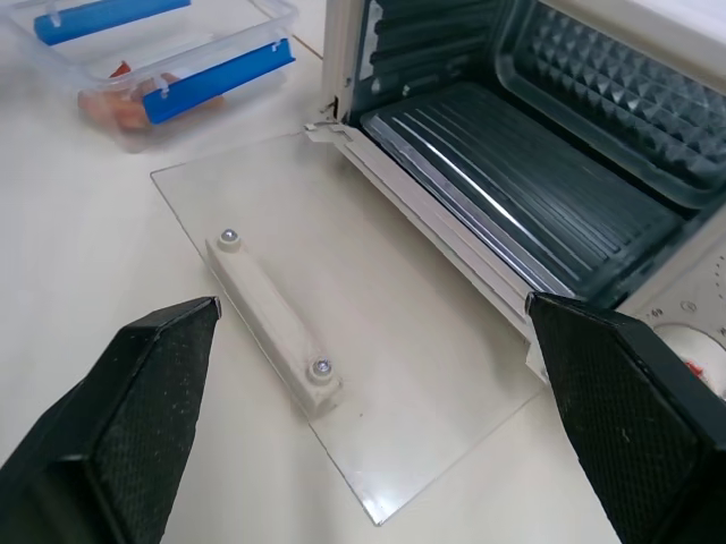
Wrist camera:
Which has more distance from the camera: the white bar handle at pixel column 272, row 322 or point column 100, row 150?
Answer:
Point column 100, row 150
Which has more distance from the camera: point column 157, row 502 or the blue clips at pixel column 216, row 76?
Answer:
The blue clips at pixel column 216, row 76
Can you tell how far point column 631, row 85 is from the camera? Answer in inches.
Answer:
13.1 in
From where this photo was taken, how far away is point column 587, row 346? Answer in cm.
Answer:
7.9 cm
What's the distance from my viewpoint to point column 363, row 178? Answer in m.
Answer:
0.350 m
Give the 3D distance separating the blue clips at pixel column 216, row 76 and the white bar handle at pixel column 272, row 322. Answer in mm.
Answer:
211 mm
